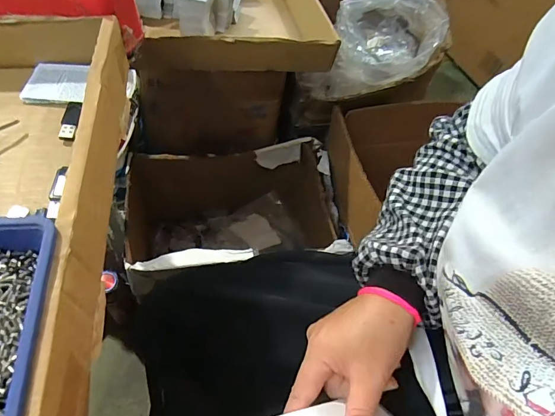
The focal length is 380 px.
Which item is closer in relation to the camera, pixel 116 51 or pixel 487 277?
pixel 487 277

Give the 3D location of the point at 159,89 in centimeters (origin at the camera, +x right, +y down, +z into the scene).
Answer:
(-24.0, -23.9, 73.9)

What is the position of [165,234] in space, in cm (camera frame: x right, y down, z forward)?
(-28.8, 6.7, 93.8)

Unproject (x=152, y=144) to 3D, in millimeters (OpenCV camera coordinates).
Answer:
(-300, -152, 873)

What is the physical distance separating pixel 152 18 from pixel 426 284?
0.676m

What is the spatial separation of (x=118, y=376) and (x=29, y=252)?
0.785 metres

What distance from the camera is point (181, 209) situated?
98.2 cm

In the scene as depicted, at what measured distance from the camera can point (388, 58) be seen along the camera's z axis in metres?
0.771

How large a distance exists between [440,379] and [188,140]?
724mm

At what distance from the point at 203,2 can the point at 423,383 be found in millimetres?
630

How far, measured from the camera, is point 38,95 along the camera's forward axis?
0.329 meters

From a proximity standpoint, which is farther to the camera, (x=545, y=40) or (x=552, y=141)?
(x=545, y=40)

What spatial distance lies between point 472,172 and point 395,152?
60.5 cm

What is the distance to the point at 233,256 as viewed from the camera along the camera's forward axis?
2.283ft

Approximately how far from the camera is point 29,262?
20.8 cm

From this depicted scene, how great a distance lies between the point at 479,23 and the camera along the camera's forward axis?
1.568 m

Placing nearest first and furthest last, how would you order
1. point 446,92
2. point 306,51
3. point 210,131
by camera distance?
point 306,51 < point 210,131 < point 446,92

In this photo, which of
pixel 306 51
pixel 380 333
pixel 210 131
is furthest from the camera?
pixel 210 131

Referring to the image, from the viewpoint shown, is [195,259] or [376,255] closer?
[376,255]

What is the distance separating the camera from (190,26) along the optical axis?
0.664 metres

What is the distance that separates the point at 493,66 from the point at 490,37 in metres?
0.114

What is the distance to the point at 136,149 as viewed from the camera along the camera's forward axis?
2.846 feet

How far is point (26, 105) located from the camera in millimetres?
326
